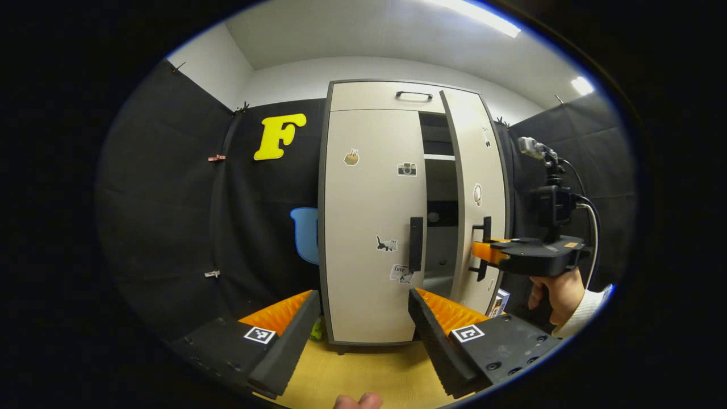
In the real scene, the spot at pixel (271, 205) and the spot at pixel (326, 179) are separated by 54 cm, point to point.
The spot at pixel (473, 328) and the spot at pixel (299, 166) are 92 cm apart.
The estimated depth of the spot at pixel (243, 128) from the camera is 81 cm.
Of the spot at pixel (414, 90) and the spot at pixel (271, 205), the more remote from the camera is the spot at pixel (271, 205).
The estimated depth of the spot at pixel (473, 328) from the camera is 6 cm.
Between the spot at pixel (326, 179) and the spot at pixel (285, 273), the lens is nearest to the spot at pixel (326, 179).
